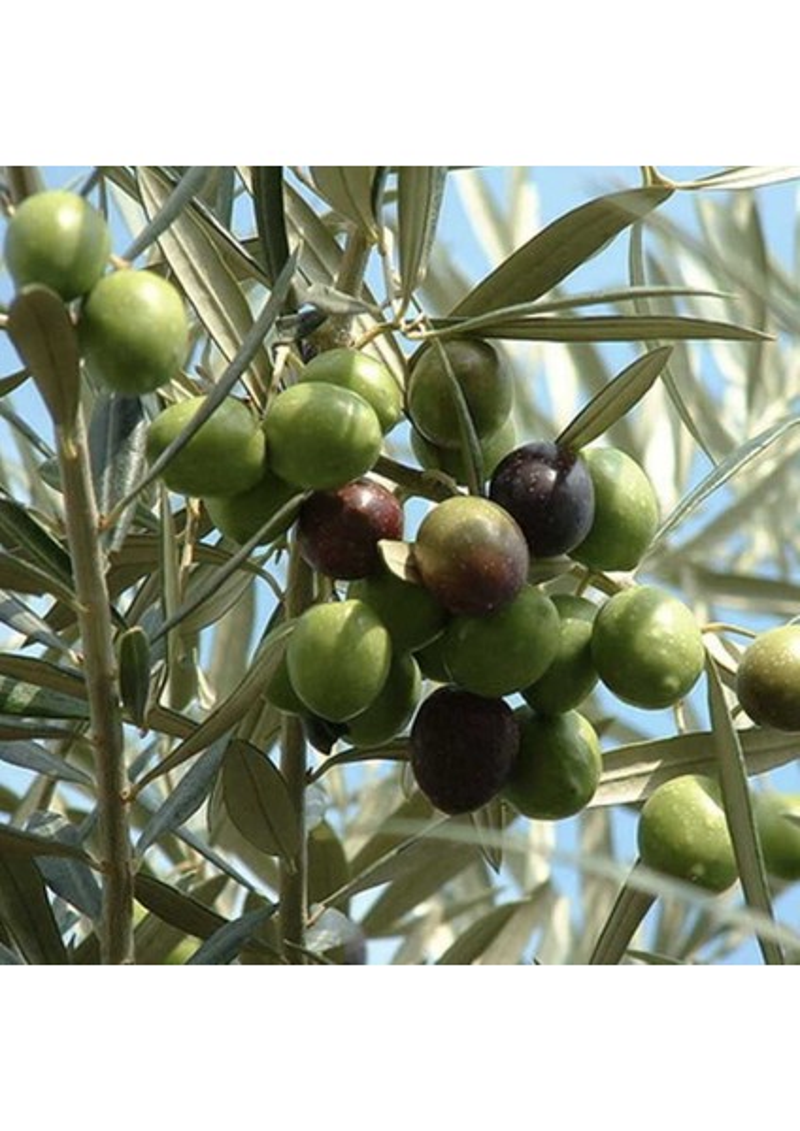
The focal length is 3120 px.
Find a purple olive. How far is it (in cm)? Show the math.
Location: (546, 496)
Opposite edges: (521, 447), (572, 547)
Apparent size = √((572 - 521)² + (547 - 447)²) = 112 px
True size ≈ 1.9 cm
Distance = focal length × true size / apparent size = 3120 × 1.9 / 112 = 52.9 cm
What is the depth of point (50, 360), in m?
0.467
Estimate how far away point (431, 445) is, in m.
0.558
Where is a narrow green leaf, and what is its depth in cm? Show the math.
Location: (606, 327)
Opposite edges: (433, 323), (768, 338)
Apparent size = √((768 - 433)² + (338 - 323)²) = 335 px
True size ≈ 5.8 cm
Distance = focal length × true size / apparent size = 3120 × 5.8 / 335 = 54.0 cm
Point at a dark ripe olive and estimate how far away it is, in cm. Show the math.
Location: (463, 749)
Opposite edges: (453, 813), (468, 692)
Apparent size = √((468 - 453)² + (813 - 692)²) = 122 px
True size ≈ 2.1 cm
Distance = focal length × true size / apparent size = 3120 × 2.1 / 122 = 53.7 cm
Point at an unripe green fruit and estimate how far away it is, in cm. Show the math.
Location: (133, 332)
Opposite edges: (131, 268), (134, 394)
Apparent size = √((134 - 131)² + (394 - 268)²) = 126 px
True size ≈ 1.9 cm
Distance = focal length × true size / apparent size = 3120 × 1.9 / 126 = 47.0 cm
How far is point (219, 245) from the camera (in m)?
0.563
